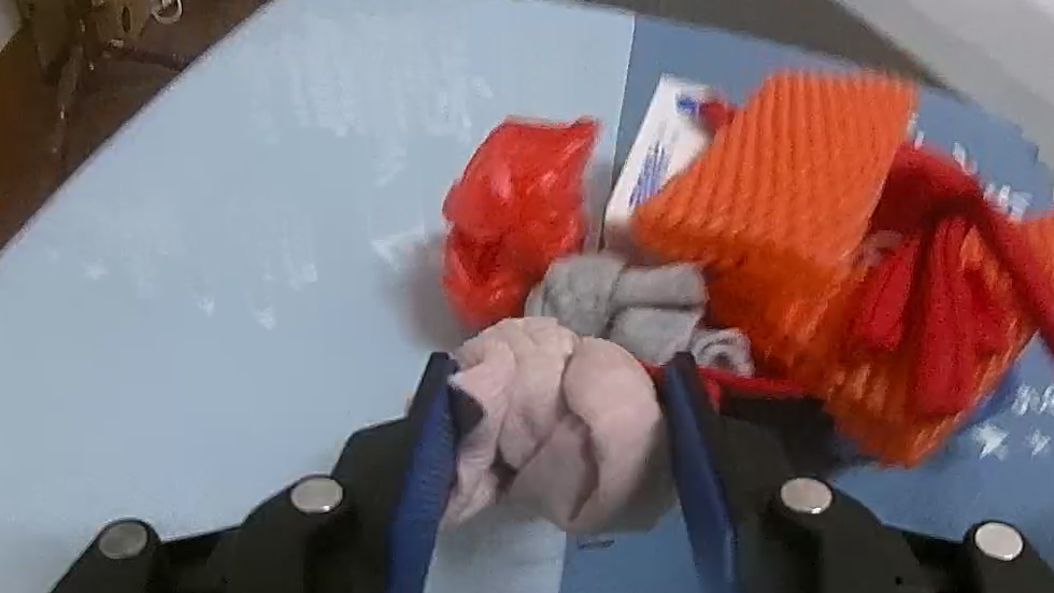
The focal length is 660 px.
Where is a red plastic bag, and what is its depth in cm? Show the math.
Location: (514, 209)
Opposite edges: (442, 214), (590, 228)
Size in pixels = √((590 − 442)² + (228 − 214)²) = 149 px
Actual size ≈ 4.9 cm
Depth = focal length × actual size ÷ size in pixels = 660 × 4.9 ÷ 149 = 21.7 cm
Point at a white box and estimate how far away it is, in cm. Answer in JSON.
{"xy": [659, 151], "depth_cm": 25.4}
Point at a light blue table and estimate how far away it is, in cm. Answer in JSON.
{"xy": [129, 281], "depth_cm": 23.7}
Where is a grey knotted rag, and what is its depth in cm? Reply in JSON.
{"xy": [621, 300], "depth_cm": 19.0}
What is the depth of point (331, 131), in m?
0.34
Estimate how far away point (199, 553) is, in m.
0.07
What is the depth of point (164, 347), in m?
0.22
